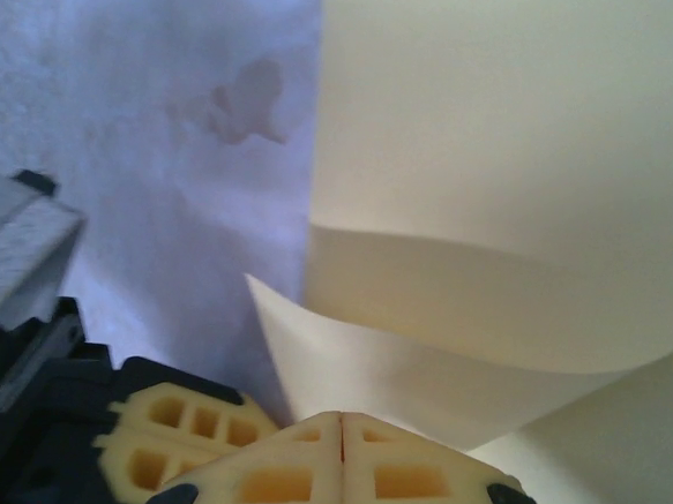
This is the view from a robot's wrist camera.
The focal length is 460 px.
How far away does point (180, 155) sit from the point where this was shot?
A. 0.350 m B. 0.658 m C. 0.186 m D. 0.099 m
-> C
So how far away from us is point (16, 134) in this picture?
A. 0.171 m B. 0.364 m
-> B
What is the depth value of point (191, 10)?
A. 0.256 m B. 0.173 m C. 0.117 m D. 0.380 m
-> B
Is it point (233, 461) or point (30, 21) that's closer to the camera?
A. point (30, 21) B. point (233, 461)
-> B
